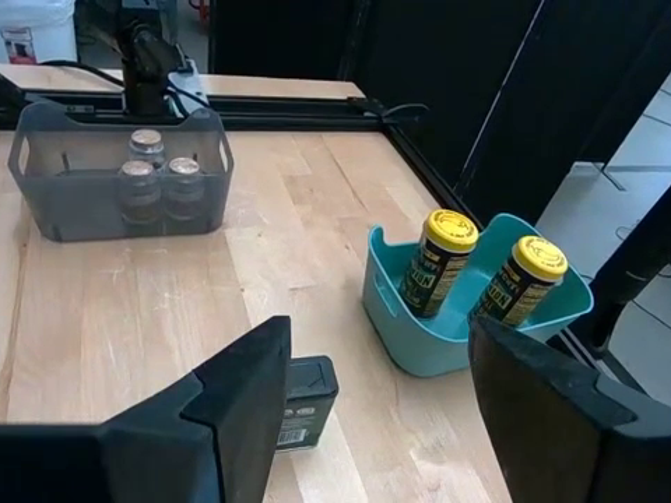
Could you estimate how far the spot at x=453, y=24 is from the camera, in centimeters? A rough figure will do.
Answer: I'd estimate 134 centimeters.
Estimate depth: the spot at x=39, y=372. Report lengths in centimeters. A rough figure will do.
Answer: Close to 34 centimeters.
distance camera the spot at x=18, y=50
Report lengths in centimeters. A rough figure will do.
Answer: It's roughly 170 centimeters from the lens.
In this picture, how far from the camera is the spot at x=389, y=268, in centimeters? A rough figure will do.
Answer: Approximately 47 centimeters.
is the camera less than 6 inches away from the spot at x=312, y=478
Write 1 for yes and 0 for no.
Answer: 0
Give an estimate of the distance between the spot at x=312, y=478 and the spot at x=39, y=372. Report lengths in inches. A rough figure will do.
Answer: That's roughly 9 inches.
